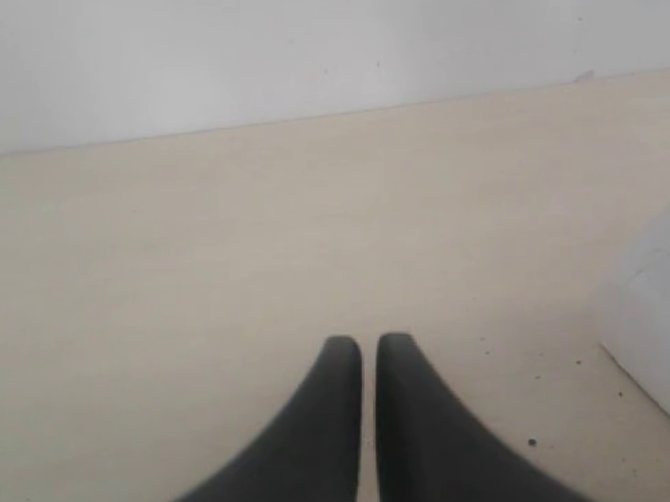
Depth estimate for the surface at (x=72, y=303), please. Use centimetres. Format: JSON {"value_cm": 46.5}
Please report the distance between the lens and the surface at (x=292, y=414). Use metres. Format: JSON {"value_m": 0.098}
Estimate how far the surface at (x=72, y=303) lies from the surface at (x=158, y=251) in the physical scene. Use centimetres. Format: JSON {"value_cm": 7.1}
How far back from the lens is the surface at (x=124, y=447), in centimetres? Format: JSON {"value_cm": 35.4}
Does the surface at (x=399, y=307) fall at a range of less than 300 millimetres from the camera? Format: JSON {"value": false}
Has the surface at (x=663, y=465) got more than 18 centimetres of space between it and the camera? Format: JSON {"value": true}
